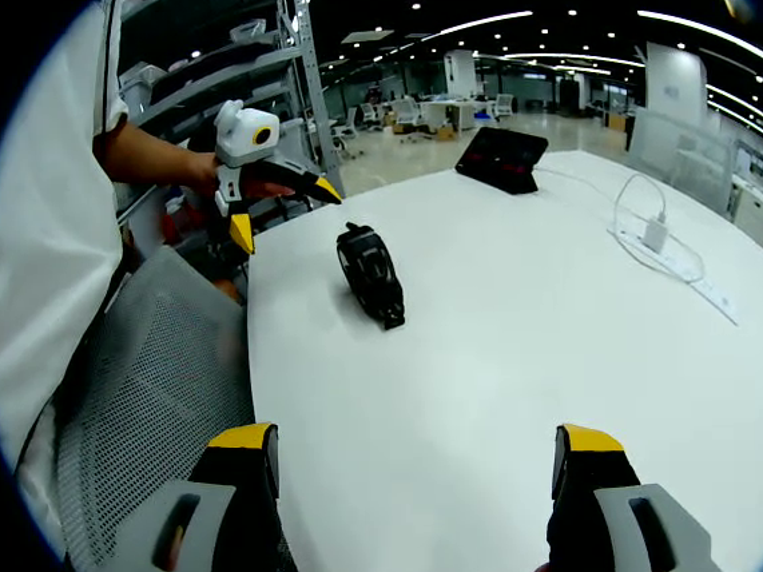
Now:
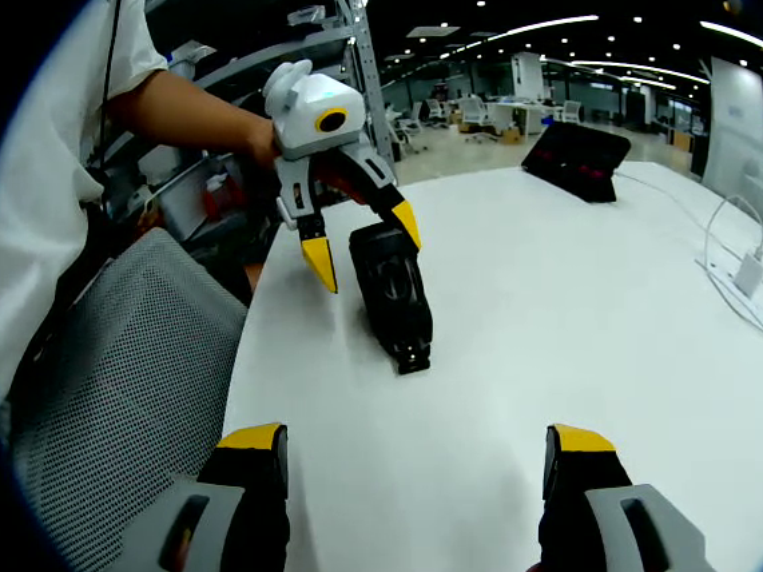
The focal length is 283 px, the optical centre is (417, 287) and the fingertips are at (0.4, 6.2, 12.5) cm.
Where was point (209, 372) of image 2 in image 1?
[225, 364]
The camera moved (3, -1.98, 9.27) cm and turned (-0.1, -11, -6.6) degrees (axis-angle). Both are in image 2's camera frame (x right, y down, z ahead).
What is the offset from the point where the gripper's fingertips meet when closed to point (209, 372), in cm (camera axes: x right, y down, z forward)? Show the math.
In image 1: (225, 364)
Lens distortion: too large to triangulate
Estimated depth ~ 22.4 cm
Right of the camera ~ -21.4 cm
Down from the camera ~ 8.8 cm
Offset = (right, down, depth) - fingertips = (-21.4, 8.8, 22.4) - (0.4, 6.2, 12.5) = (-21.8, 2.6, 9.9) cm
Between the fingers? no
